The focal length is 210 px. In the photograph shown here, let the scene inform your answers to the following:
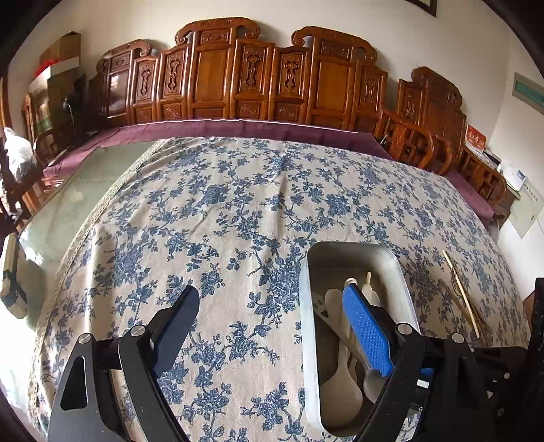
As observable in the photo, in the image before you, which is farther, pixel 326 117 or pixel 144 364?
pixel 326 117

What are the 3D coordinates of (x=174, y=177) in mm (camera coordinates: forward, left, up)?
(400, 206, 115)

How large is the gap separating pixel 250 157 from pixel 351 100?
36.63 inches

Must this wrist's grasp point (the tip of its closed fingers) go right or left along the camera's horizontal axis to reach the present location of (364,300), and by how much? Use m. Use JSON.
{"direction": "right", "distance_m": 0.048}

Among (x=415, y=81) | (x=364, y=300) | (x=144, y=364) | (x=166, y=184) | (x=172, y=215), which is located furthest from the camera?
(x=415, y=81)

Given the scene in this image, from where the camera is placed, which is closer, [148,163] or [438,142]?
[148,163]

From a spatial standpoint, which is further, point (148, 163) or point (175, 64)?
point (175, 64)

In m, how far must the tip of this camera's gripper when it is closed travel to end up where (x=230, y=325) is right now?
0.115

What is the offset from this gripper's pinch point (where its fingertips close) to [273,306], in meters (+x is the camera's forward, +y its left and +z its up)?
(0.103, -0.002, -0.052)

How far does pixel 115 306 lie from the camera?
0.652 feet

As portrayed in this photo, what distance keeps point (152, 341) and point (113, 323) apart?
7.89 inches

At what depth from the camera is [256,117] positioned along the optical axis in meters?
1.074

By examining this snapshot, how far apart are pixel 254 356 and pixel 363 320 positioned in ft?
0.486

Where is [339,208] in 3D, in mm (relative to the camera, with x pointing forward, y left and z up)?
(371, -125, 42)

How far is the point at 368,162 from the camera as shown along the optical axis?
1.780 feet

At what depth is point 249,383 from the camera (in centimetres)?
16.8

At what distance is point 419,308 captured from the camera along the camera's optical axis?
0.234 meters

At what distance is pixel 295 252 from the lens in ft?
0.954

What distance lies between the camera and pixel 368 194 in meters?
0.419

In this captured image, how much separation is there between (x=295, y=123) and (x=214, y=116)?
47.9 cm

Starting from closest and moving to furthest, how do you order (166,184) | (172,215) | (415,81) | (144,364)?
(144,364) < (172,215) < (166,184) < (415,81)

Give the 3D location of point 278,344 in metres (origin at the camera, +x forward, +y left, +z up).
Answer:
(0.200, -0.007, -0.121)

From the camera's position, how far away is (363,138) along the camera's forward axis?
0.992m

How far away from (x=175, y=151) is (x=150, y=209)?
240 millimetres

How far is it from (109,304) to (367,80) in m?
1.447

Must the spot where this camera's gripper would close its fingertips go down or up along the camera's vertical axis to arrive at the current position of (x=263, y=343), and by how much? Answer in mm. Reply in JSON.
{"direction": "down", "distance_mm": 84}

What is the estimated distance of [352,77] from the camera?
0.903 m
